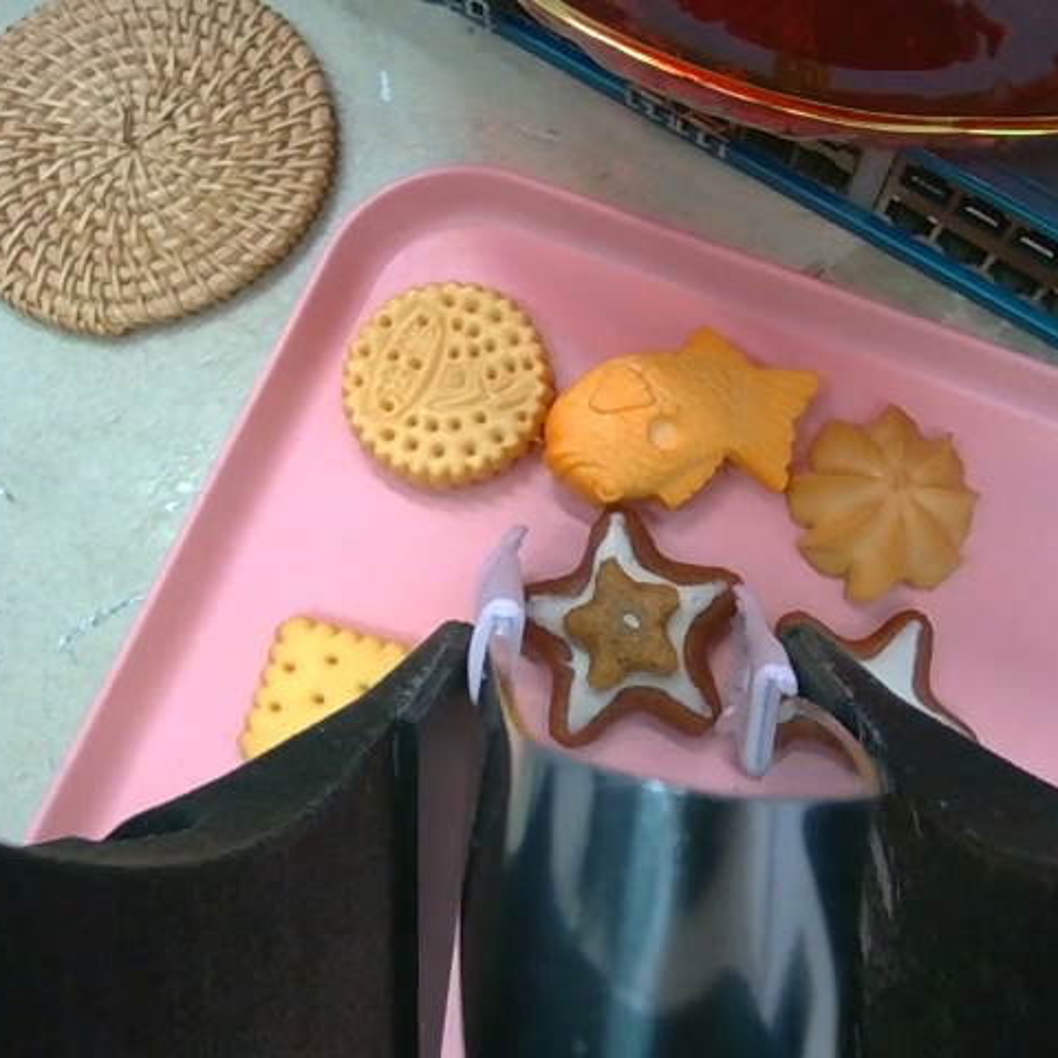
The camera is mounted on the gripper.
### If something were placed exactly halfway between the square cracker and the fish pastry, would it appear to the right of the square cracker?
Yes

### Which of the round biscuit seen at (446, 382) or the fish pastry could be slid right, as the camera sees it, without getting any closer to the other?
The fish pastry

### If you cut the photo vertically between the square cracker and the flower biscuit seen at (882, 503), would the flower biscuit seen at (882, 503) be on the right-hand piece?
Yes

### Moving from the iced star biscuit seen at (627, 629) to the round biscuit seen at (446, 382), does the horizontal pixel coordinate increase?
No

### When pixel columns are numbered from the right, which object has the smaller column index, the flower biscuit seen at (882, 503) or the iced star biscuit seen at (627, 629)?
The flower biscuit

